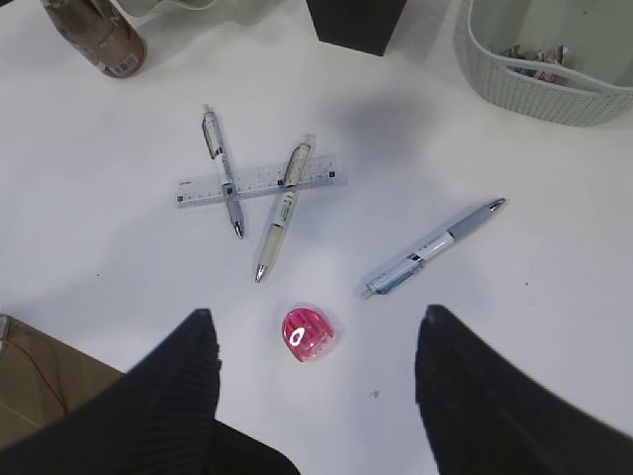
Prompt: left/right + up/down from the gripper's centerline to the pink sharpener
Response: 0.2cm left and 18.0cm down, then it's aligned.

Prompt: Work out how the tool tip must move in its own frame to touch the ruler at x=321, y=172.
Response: Shift 1.4cm right, 7.6cm down and 33.2cm forward.

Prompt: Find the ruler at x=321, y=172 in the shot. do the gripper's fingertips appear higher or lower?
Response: In the shot, the gripper's fingertips appear lower than the ruler at x=321, y=172.

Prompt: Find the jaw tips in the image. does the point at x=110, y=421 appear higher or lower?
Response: In the image, the point at x=110, y=421 appears lower than the jaw tips.

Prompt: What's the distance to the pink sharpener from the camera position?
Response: 40.5cm, roughly.

